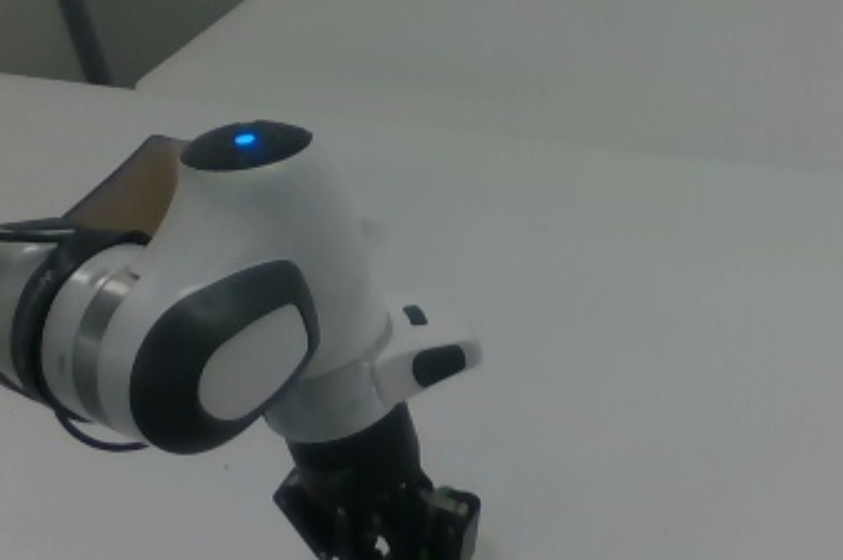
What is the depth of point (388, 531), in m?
0.914
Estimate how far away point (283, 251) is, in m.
0.780
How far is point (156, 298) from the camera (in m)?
0.741
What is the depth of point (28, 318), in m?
0.779
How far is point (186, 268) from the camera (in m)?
0.750
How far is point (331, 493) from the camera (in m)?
0.884
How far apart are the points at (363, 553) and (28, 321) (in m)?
0.294
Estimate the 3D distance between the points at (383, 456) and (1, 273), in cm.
23.9
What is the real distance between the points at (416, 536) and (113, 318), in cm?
28.1
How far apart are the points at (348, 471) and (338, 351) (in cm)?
8.6
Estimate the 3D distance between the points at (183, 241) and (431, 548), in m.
0.300
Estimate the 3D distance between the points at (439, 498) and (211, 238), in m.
0.244
